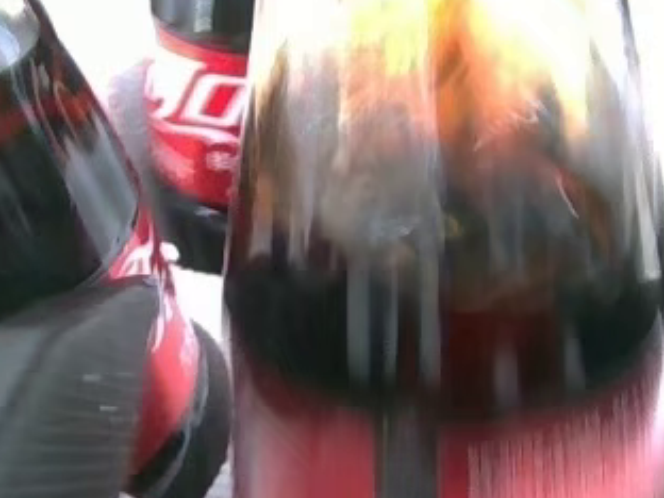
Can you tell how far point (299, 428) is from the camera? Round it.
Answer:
I'd say 8 centimeters.
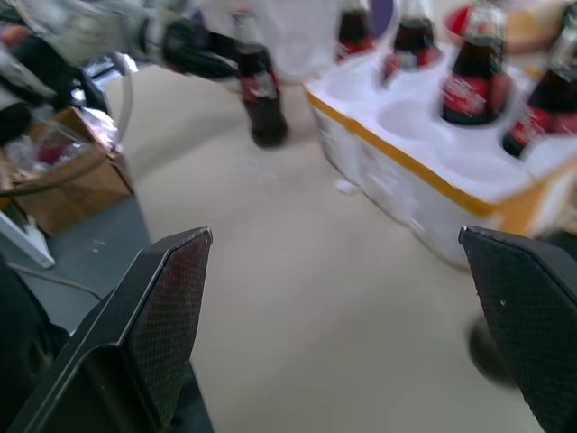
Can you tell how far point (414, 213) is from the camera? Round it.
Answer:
I'd say 31 centimeters.
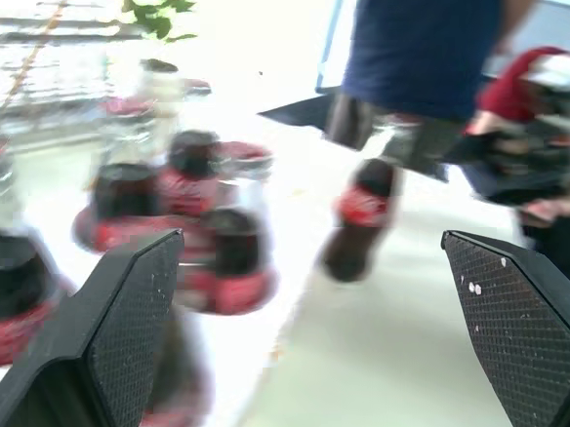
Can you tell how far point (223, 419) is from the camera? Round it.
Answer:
I'd say 18 centimeters.
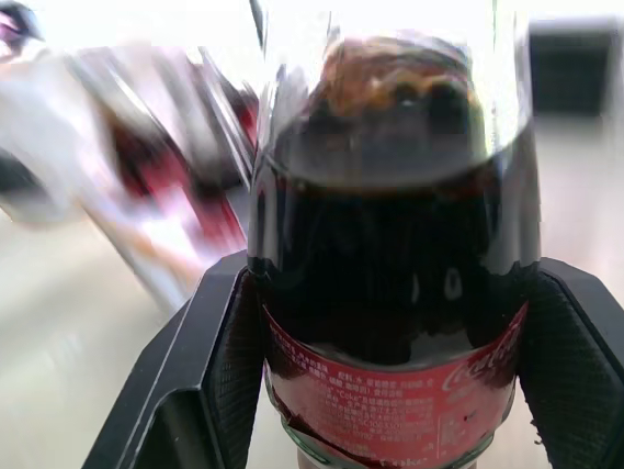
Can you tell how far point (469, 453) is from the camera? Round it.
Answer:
I'd say 8 centimeters.
